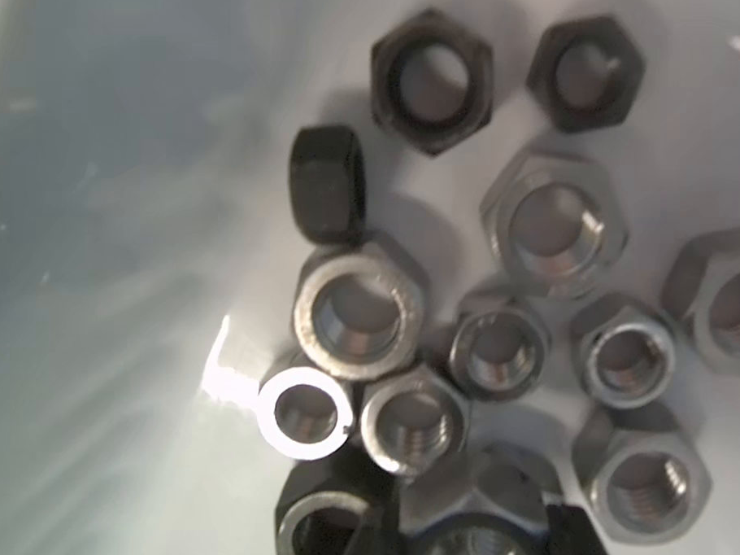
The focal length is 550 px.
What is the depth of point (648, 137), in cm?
10.5
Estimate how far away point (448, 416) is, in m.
0.111
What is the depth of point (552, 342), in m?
0.114
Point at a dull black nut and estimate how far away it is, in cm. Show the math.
Position in the image: (324, 155)
Endpoints: (289, 185), (364, 185)
Size in the image = 364 - 289 = 75 px
True size ≈ 1.3 cm
Distance from the camera = focal length × true size / size in the image = 550 × 1.3 / 75 = 9.5 cm
